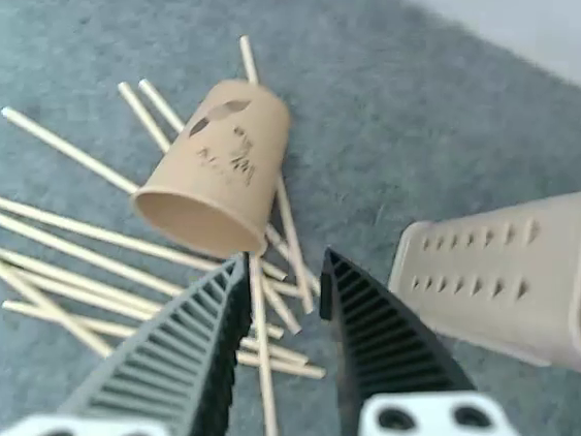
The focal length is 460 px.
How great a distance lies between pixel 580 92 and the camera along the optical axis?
0.386m

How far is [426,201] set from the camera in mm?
336

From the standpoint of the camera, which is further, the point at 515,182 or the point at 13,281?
the point at 515,182

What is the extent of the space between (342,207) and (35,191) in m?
0.189

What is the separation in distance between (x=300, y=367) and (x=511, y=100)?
0.263 m

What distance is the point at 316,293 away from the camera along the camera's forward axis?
0.304m

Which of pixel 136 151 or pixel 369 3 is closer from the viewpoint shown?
pixel 136 151

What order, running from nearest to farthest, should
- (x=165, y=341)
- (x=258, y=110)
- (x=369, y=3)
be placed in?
(x=165, y=341) → (x=258, y=110) → (x=369, y=3)

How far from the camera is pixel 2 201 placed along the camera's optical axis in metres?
0.270

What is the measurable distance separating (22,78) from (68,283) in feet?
0.418

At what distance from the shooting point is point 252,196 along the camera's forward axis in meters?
0.232

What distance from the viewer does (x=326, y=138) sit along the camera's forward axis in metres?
0.325

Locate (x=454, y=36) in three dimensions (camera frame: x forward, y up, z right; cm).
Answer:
(36.2, 14.2, 12.9)

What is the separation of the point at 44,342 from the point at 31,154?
109mm

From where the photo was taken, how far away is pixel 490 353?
32.7 centimetres

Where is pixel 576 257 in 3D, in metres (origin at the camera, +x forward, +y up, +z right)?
(0.177, -0.015, 0.110)

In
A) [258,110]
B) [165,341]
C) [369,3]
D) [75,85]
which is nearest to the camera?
[165,341]

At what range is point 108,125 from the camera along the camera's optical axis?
293 millimetres

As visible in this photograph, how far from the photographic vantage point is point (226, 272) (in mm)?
123

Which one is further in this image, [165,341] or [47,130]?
[47,130]

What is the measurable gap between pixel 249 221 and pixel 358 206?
4.71 inches

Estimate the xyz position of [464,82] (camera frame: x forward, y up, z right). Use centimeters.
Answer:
(36.0, 10.6, 13.6)

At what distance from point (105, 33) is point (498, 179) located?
29.6 centimetres
